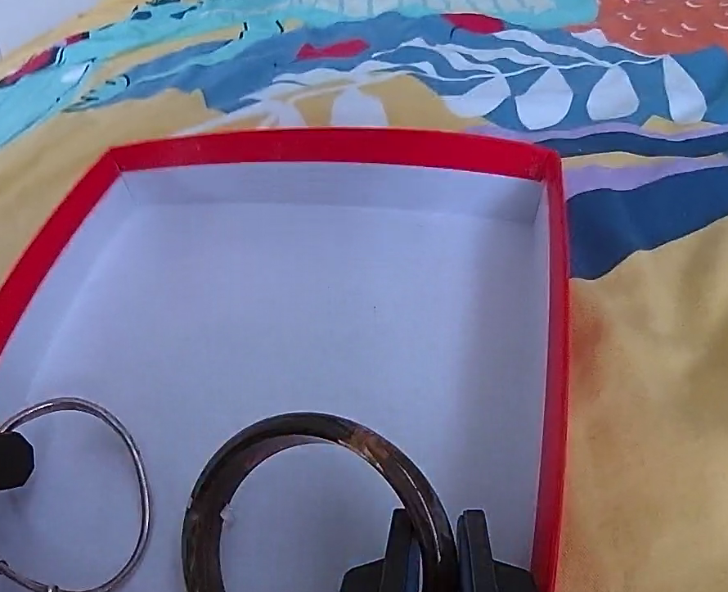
Seen from the camera, the spot at (169, 447) lies at a depth of 15.2 cm.
The camera sees the spot at (128, 23) at a depth of 63.0 cm.
The depth of the spot at (172, 585) is 12.1 cm.
Relative to the camera, the spot at (210, 98) sits at a depth of 33.1 cm.
